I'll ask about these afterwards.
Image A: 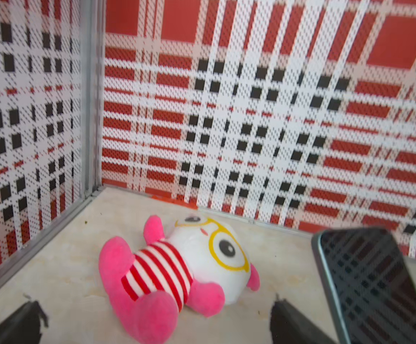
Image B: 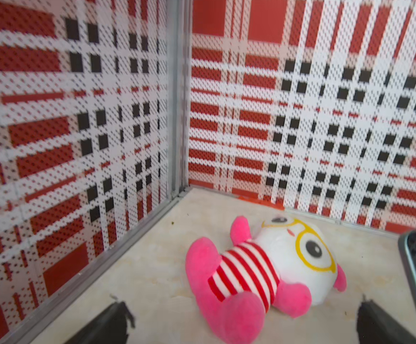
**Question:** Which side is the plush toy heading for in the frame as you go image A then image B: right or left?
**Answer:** right

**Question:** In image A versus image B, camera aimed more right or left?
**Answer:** right

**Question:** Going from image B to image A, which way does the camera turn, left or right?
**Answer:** right

